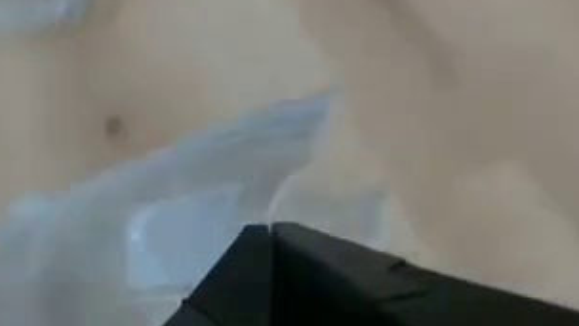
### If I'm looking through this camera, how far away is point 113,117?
0.260 m

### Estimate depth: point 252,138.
0.249 m

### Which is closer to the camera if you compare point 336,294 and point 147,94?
point 336,294

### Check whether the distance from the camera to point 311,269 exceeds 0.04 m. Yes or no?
yes

